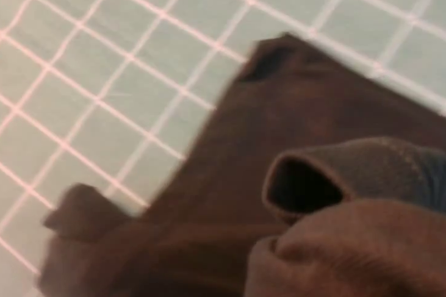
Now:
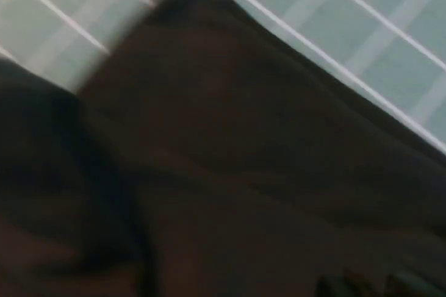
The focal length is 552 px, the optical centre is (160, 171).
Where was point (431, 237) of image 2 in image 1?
out of view
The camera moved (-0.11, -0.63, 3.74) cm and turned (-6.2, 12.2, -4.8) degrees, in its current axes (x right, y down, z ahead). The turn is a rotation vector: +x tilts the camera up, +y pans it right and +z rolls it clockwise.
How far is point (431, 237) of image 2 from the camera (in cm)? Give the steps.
Same point in image 1: out of view, so can't triangulate
Estimated depth ≈ 28.7 cm
